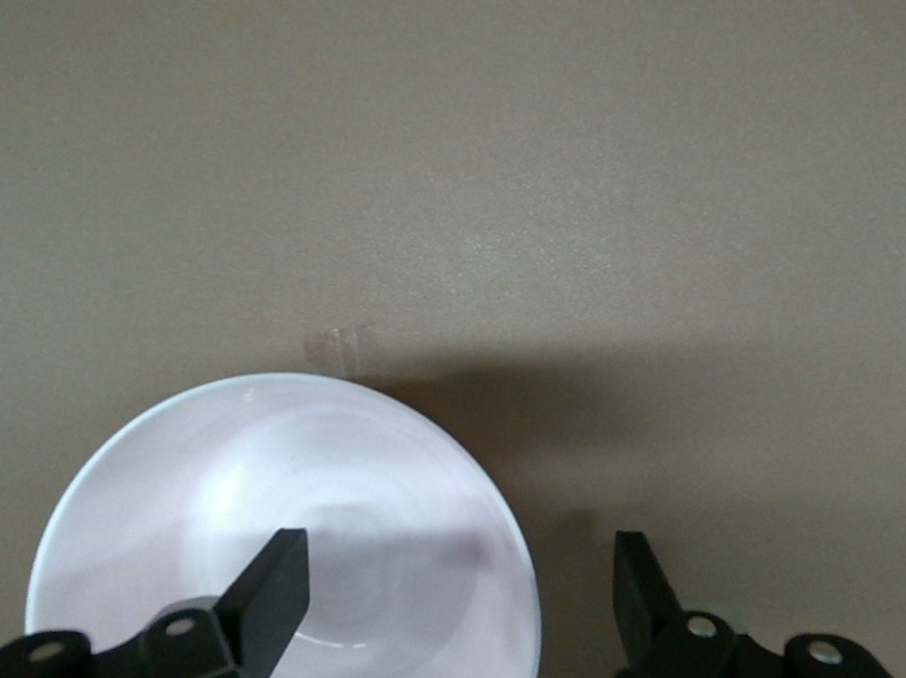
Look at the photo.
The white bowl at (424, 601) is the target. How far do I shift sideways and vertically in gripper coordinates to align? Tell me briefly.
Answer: Go 1.2 cm to the left and 2.2 cm down.
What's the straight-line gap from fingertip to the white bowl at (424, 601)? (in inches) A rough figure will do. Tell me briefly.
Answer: About 1 inch.
